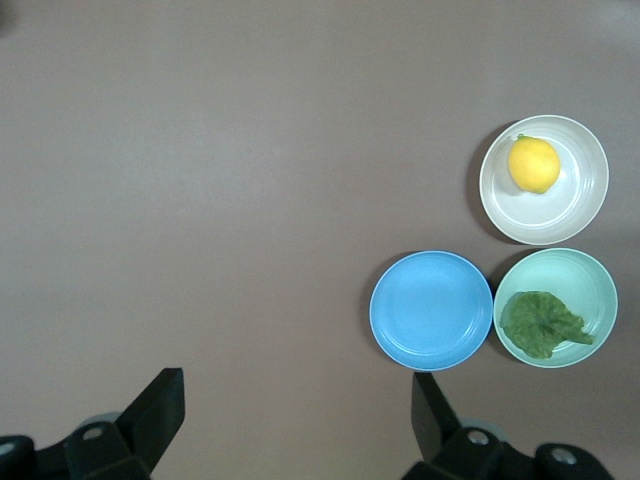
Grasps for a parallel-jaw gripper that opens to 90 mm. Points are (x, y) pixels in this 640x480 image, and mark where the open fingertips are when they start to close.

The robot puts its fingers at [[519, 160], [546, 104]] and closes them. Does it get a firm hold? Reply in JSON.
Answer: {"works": false, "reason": "finger_hits_object"}

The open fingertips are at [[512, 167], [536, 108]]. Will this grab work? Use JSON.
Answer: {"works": false, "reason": "finger_hits_object"}

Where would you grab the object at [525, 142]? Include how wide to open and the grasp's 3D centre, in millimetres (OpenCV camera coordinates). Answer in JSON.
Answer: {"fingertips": [[517, 193], [543, 137]], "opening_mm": 90, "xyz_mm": [306, -116, 568]}

